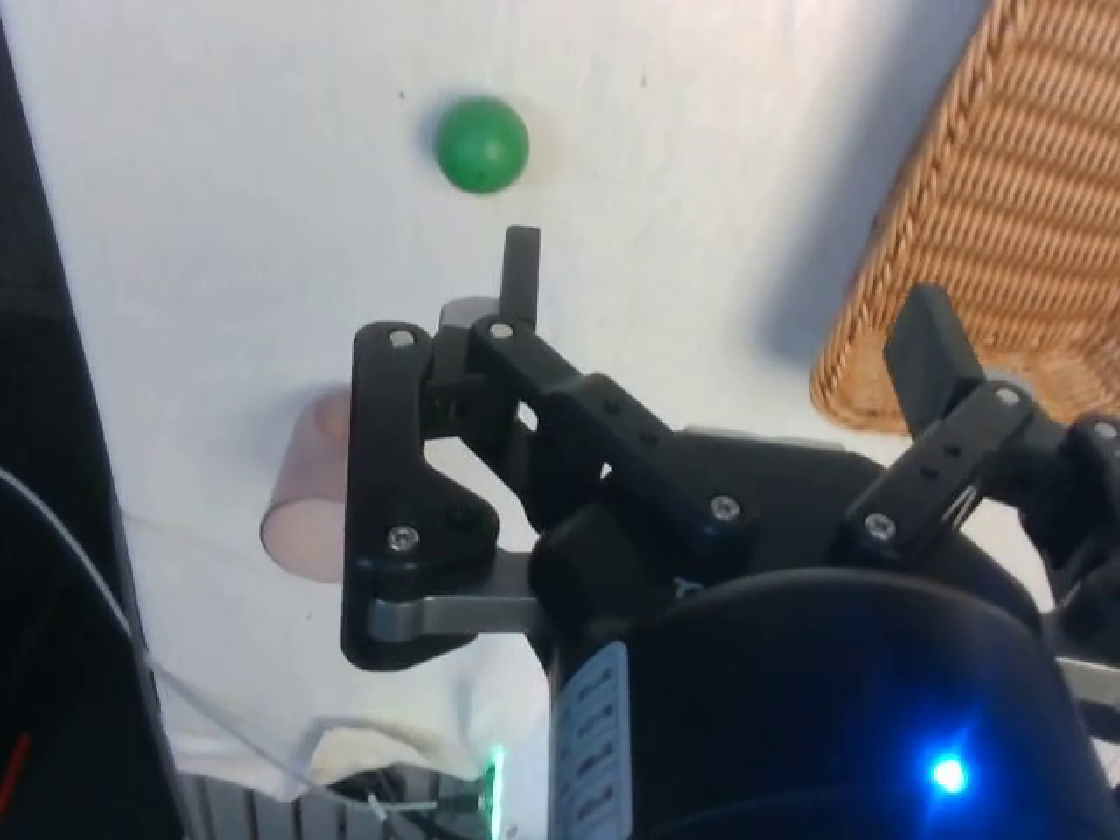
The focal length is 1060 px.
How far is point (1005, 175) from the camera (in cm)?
51.4
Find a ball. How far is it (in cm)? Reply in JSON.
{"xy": [482, 144], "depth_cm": 47.8}
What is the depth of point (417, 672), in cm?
81.5
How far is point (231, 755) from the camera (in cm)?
89.2
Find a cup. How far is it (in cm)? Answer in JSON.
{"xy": [310, 489], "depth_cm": 55.3}
